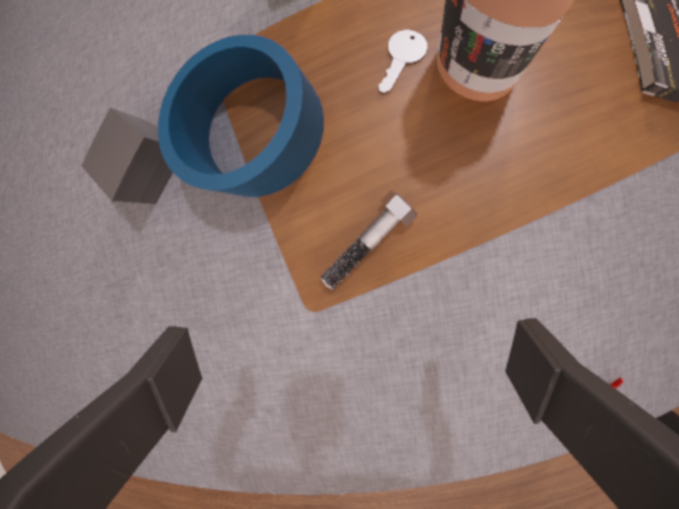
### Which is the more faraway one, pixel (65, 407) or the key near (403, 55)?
pixel (65, 407)

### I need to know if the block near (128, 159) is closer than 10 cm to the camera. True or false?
false

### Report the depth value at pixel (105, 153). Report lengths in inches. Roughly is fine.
8 in

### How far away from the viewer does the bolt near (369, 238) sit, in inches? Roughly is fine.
8 in

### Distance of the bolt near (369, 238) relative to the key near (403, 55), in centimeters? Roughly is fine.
12 cm

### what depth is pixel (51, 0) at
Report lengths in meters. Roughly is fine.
0.27 m

